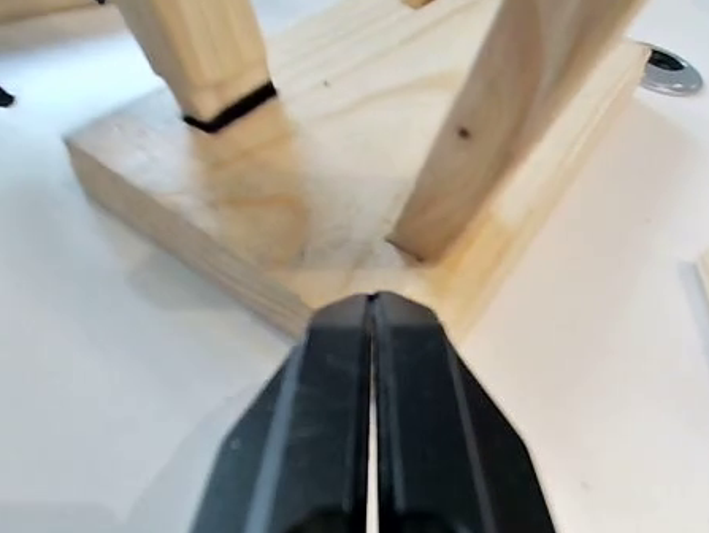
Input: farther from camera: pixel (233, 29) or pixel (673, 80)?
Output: Pixel (673, 80) is the more distant one.
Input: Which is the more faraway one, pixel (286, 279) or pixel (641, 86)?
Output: That would be pixel (641, 86).
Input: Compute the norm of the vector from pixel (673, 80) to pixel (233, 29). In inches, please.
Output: Straight line: 10.3 in.
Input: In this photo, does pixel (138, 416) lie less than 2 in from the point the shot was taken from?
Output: no
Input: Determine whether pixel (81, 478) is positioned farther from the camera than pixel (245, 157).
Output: no
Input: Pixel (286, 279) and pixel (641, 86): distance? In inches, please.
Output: Somewhere around 10.2 in.
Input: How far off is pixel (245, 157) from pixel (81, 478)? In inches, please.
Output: Somewhere around 4.1 in.
